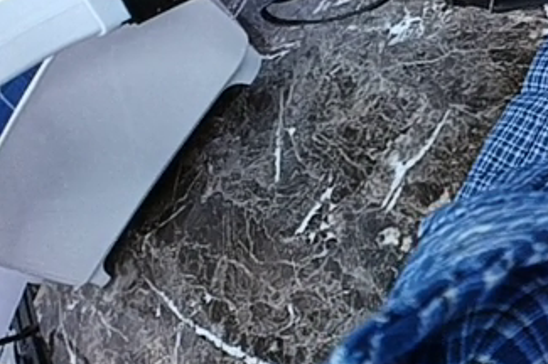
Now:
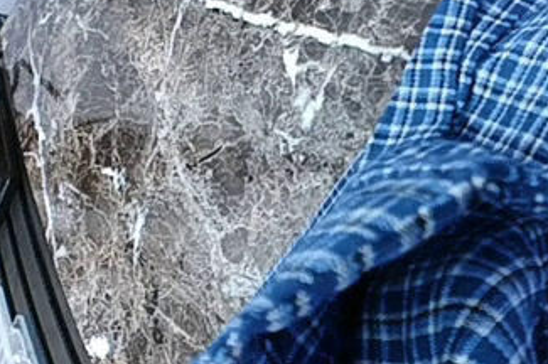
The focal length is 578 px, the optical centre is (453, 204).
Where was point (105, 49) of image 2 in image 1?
[126, 350]
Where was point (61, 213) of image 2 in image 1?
out of view
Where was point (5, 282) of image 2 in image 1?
out of view
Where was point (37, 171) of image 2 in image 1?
out of view
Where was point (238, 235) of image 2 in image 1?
out of view
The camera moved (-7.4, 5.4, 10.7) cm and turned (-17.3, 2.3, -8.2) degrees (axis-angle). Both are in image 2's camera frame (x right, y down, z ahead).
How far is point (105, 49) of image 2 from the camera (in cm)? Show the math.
In image 1: (126, 350)
Lens distortion: too large to triangulate
Depth by eye ≈ 32.9 cm
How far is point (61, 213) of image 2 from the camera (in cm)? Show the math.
In image 1: out of view, so can't triangulate
Depth by eye ≈ 31.4 cm
